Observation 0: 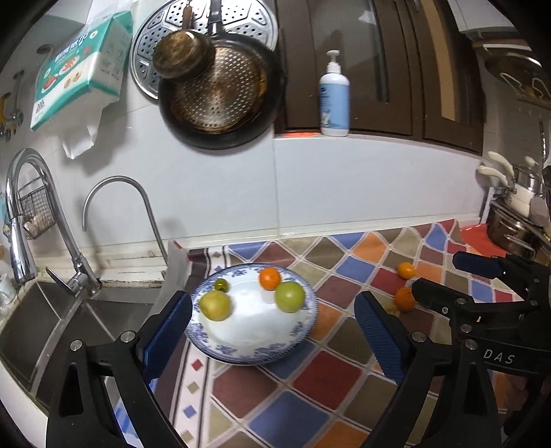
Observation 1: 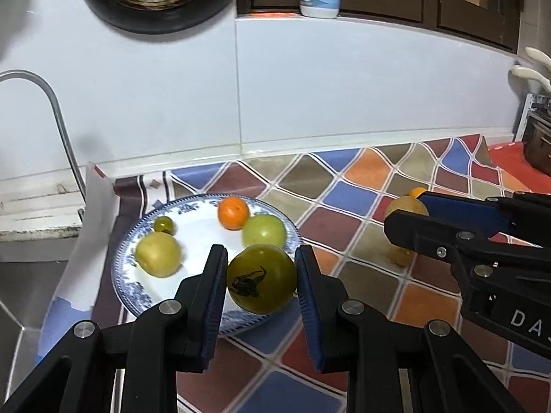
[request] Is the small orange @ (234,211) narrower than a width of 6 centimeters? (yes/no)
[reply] yes
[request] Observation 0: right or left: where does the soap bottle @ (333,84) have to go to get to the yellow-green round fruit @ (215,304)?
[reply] left
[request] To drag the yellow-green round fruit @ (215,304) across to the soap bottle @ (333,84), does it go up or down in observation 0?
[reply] up
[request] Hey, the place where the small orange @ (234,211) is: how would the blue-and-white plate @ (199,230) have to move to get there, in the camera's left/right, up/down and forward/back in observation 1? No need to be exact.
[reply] 5 centimeters right / 3 centimeters up / 1 centimeter back
